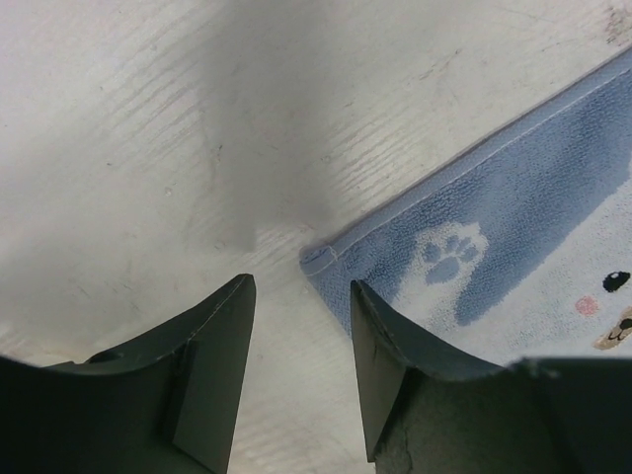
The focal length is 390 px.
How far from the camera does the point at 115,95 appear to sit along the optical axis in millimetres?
127

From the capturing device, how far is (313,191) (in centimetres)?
15.2

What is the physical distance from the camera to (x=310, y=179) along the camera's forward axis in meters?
0.15

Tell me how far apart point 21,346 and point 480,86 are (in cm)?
22.3

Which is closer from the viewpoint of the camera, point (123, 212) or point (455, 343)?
point (123, 212)

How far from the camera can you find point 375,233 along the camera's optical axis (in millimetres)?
165

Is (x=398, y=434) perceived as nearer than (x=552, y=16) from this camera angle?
Yes

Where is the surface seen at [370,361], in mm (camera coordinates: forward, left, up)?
(96, -14, -30)

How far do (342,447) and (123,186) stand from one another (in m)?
0.20

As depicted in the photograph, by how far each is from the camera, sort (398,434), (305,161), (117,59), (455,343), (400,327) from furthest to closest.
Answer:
(455,343) → (305,161) → (117,59) → (400,327) → (398,434)

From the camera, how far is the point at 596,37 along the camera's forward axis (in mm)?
132

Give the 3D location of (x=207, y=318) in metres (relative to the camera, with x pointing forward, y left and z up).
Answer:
(0.098, 0.027, -0.020)

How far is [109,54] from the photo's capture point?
12.0 cm

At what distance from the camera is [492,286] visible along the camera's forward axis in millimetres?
186

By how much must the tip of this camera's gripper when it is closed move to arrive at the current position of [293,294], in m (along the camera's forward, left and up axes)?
(0.028, 0.004, -0.007)

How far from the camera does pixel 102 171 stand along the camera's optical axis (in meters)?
0.14

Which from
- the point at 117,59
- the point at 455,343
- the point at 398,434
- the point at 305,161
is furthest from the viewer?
the point at 455,343

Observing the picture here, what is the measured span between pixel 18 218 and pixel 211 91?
8.9cm

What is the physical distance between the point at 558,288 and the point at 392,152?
11.7cm

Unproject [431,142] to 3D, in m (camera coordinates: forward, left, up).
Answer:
(0.146, -0.044, 0.037)

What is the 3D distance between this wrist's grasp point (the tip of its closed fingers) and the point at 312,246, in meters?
0.02

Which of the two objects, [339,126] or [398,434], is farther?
[339,126]

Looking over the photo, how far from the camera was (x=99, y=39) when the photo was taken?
0.387 ft

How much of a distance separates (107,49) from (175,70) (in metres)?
0.02

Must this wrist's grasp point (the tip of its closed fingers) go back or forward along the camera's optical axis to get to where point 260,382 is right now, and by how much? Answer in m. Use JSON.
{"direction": "forward", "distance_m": 0.056}

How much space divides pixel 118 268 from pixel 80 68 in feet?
0.25

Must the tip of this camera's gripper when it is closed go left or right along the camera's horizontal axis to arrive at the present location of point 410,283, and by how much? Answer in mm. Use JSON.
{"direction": "right", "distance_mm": 50}
